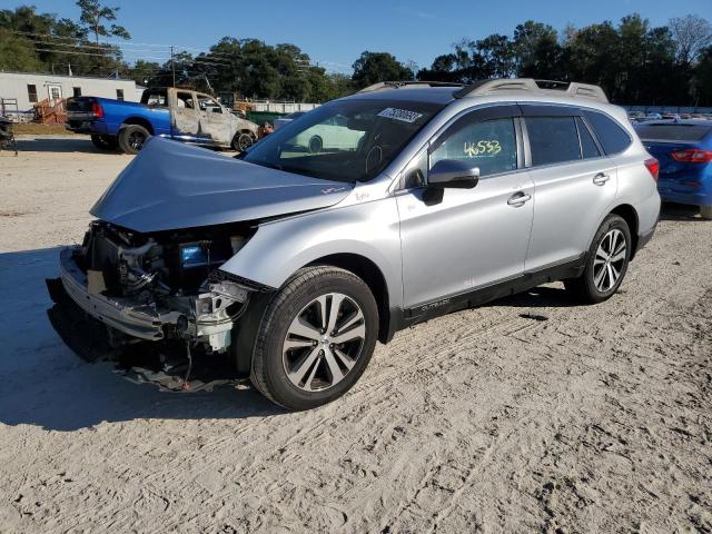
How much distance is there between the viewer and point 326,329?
3320mm

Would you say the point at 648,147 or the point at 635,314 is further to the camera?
the point at 648,147

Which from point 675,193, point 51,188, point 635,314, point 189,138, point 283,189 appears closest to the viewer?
point 283,189

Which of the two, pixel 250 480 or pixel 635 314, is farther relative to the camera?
pixel 635 314

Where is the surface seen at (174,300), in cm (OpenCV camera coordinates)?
(-94, 17, 301)

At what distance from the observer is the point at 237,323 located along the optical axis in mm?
3039

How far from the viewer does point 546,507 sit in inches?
104

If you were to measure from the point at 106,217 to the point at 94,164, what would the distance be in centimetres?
1375

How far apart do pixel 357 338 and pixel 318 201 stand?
840 millimetres

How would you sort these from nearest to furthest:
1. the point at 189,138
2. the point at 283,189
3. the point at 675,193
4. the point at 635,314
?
the point at 283,189 < the point at 635,314 < the point at 675,193 < the point at 189,138

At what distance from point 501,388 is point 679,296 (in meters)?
2.94

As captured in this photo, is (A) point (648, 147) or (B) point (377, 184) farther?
(A) point (648, 147)

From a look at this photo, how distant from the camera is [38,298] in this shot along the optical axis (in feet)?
16.3

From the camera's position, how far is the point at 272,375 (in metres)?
3.13

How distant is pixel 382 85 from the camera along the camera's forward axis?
5203 millimetres

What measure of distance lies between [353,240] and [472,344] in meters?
1.60

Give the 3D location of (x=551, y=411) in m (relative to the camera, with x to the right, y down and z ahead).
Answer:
(1.16, 0.86, 3.48)

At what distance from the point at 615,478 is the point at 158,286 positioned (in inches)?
99.4

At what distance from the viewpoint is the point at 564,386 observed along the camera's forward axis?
149 inches

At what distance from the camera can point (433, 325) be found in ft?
15.8

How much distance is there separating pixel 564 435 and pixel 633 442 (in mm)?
357

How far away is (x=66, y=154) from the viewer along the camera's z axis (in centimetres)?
1853

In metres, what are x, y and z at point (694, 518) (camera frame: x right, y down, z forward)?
(1.50, 1.12, 2.59)
